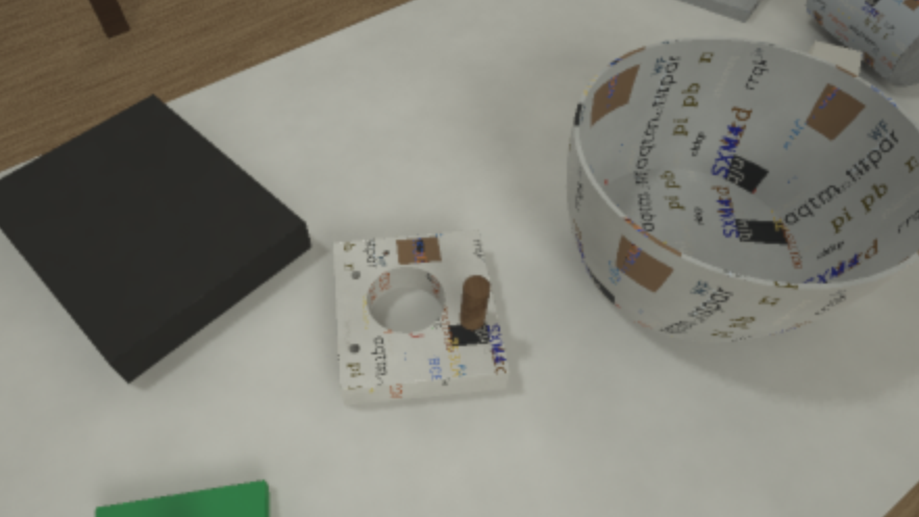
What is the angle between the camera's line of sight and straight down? 37 degrees.
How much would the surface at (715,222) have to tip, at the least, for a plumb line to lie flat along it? 90 degrees.
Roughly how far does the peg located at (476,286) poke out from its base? 3.5 centimetres.
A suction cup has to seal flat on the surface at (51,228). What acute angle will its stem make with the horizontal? 90 degrees.
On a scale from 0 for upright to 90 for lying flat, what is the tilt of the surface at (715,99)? 12 degrees.
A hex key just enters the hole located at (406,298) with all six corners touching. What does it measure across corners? 4.8 centimetres.
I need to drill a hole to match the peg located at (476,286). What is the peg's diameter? 1.5 centimetres.
